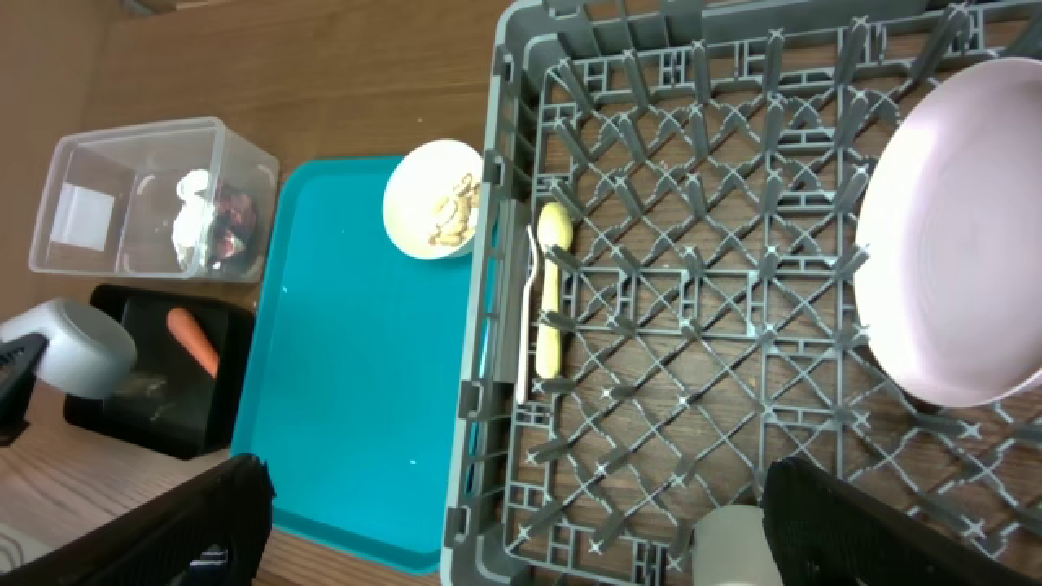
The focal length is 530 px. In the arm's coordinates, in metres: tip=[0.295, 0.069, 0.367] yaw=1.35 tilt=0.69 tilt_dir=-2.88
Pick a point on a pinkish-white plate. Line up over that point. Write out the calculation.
Pinkish-white plate: at (950, 222)
Where the gripper would land: (677, 407)
Gap right in the picture ≈ 0.165 m
Gap up in the picture ≈ 0.113 m
Picture right, in the arm's axes = (cos(yaw), sin(yaw)) = (cos(1.35), sin(1.35)) = (0.219, 0.976)
Picture up, in the arm's axes = (-sin(yaw), cos(yaw)) = (-0.976, 0.219)
Move = gap right · picture right + gap up · picture up = 0.165 · (0.219, 0.976) + 0.113 · (-0.976, 0.219) = (-0.074, 0.186) m
Goal = tip + move = (0.295, 0.069) + (-0.074, 0.186) = (0.221, 0.255) m
Distance to move = √((-0.074)² + 0.186²) = 0.200 m
Lined up before the move (within 0.02 m)? 0.200 ≥ 0.02, so no
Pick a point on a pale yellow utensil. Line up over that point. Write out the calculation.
Pale yellow utensil: at (556, 222)
Where the gripper would land: (677, 407)
Gap right in the picture ≈ -0.096 m
Gap up in the picture ≈ 0.158 m
Picture right, in the arm's axes = (cos(yaw), sin(yaw)) = (cos(1.35), sin(1.35)) = (0.219, 0.976)
Picture up, in the arm's axes = (-sin(yaw), cos(yaw)) = (-0.976, 0.219)
Move = gap right · picture right + gap up · picture up = -0.096 · (0.219, 0.976) + 0.158 · (-0.976, 0.219) = (-0.175, -0.059) m
Goal = tip + move = (0.295, 0.069) + (-0.175, -0.059) = (0.120, 0.010) m
Distance to move = √((-0.175)² + (-0.059)²) = 0.185 m
Lined up before the move (within 0.02 m)? 0.185 ≥ 0.02, so no
